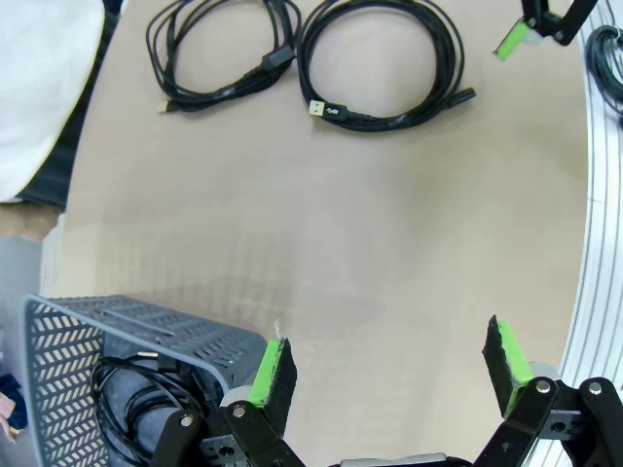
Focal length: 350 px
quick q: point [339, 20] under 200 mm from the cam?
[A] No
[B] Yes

A

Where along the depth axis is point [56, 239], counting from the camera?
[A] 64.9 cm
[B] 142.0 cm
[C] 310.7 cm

B

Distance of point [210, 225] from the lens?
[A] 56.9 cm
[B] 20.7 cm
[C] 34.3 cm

C

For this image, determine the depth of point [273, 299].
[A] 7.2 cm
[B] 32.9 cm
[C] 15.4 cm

B

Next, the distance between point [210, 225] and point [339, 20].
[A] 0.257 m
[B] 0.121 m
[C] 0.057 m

A

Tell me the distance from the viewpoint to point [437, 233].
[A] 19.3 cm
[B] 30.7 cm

B

